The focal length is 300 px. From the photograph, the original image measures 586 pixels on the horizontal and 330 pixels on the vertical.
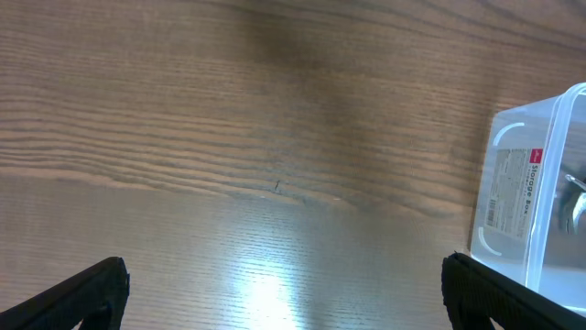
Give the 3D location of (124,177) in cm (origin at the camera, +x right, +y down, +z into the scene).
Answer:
(-18.2, 1.2, 31.5)

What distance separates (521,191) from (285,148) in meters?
0.214

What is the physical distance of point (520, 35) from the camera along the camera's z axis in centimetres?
31.4

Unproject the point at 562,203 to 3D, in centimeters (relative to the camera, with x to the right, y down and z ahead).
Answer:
(29.7, 4.1, 32.7)

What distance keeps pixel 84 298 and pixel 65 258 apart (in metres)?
0.325

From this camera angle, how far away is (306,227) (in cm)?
32.2

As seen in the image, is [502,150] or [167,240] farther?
[167,240]

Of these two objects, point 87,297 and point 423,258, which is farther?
point 423,258

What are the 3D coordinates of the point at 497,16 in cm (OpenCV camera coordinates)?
(21.5, -16.0, 31.3)

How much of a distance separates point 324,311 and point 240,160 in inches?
7.46

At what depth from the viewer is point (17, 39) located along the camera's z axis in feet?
1.002

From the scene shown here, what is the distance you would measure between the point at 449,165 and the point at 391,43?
0.144m

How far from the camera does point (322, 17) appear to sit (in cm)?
30.9

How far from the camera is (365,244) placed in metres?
0.324

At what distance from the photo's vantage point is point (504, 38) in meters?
0.314

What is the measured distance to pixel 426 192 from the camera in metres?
0.322

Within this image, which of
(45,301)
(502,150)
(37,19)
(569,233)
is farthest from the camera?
(569,233)

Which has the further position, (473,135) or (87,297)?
(473,135)

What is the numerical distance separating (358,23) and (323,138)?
0.126 meters

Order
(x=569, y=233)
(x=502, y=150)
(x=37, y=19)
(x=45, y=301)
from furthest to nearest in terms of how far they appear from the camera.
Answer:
(x=569, y=233) → (x=37, y=19) → (x=502, y=150) → (x=45, y=301)

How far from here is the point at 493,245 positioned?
28.4 cm

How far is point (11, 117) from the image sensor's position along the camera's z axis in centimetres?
31.0

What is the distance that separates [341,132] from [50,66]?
0.313 metres
